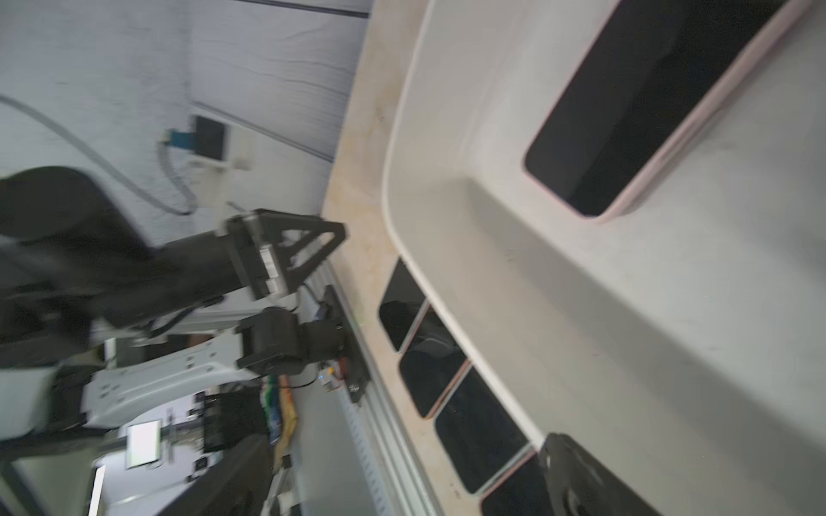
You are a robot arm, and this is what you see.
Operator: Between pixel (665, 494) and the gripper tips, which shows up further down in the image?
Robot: pixel (665, 494)
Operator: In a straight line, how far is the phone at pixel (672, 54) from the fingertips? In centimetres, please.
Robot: 21.3 cm
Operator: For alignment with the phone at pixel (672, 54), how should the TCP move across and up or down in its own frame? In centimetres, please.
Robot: 13.4 cm right, then 11.5 cm up
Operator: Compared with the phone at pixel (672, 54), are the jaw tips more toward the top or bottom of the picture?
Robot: bottom
